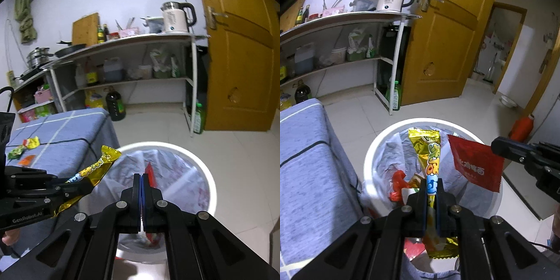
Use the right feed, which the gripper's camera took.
the yellow door at x=440, y=49 observed depth: 0.88 m
the flat red packet at x=475, y=164 observed depth: 0.16 m
the green bottle at x=395, y=96 observed depth: 0.91 m
the point at x=408, y=115 observed depth: 1.00 m
the white trash bin at x=374, y=142 observed depth: 0.21 m
the long gold snack wrapper at x=429, y=153 observed depth: 0.13 m
nearer item, the point at x=437, y=198 vs the point at x=381, y=94: the point at x=437, y=198
